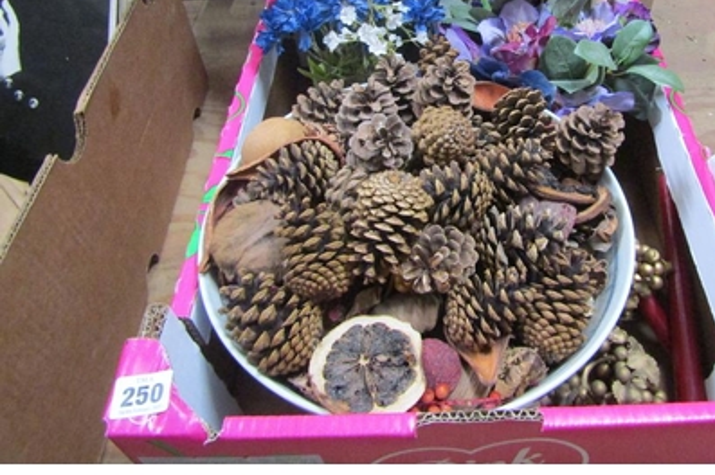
Measured from the camera, the large pine cone seen at (386,224) is 51 cm away.
In this image, the depth of the point at (615,222) is roughly 57 cm.
The picture puts the dried lemon slice seen at (368,366) at a depth of 50 cm.
The distance between the lens and the cluster of pine cones is 52 cm.
The camera is separated from the pink cardboard box seen at (705,425) by 47 cm.
Relative to the camera, the point at (236,267) sits at a depth of 53 cm.
Along the camera's viewing axis, the point at (350,362) is 50 cm out.
